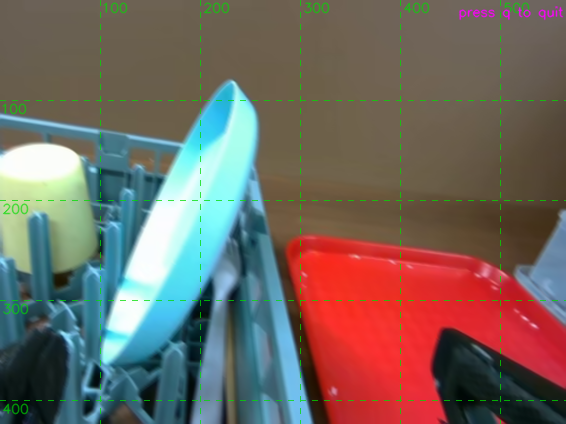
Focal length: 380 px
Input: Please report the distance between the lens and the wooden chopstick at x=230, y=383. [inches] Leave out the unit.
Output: 10.1
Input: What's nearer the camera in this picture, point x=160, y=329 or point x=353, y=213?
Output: point x=160, y=329
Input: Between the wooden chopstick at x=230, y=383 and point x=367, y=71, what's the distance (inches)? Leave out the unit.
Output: 19.8
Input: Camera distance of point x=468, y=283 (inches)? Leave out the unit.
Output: 19.5
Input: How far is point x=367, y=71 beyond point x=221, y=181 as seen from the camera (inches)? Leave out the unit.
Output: 16.9
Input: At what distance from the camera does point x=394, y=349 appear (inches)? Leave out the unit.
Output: 14.2
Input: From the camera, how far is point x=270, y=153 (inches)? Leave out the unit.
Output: 25.0
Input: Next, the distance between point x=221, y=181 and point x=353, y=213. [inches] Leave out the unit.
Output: 17.6
